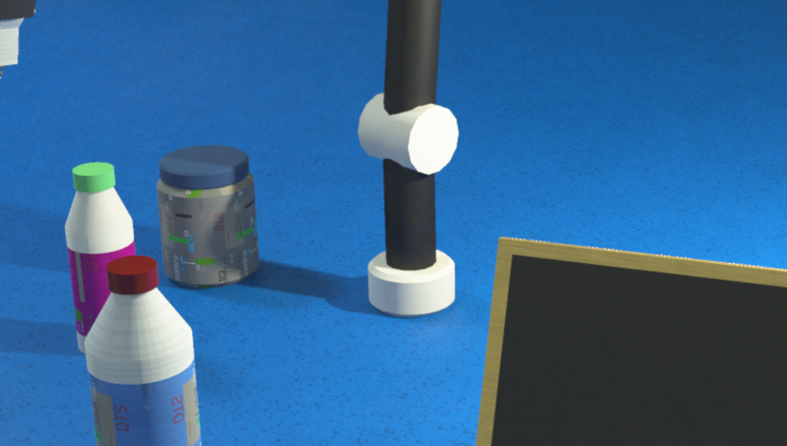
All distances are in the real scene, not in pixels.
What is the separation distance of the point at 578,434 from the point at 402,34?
0.403 m

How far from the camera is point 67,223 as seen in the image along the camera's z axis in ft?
3.681

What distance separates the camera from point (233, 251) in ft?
4.098

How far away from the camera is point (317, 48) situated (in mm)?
1977

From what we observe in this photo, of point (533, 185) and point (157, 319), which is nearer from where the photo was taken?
point (157, 319)

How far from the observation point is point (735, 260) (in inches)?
50.55

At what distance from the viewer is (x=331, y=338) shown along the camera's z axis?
1.163m

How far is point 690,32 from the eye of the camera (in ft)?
6.567

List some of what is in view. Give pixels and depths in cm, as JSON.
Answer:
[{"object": "jar", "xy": [207, 216], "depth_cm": 123.0}]

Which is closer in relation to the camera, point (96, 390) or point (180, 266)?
point (96, 390)

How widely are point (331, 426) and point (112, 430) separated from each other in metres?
0.176

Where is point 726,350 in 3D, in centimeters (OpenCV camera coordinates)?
(17.7, 6.8, 80.8)

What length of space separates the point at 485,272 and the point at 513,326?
426mm

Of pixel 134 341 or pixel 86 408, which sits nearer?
pixel 134 341

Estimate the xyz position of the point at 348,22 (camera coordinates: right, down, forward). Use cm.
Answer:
(-6.2, -27.7, 210.5)

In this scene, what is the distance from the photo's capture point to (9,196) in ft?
4.859

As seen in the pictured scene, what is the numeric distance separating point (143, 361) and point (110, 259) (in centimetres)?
24.0

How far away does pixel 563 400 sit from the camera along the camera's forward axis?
2.750 ft
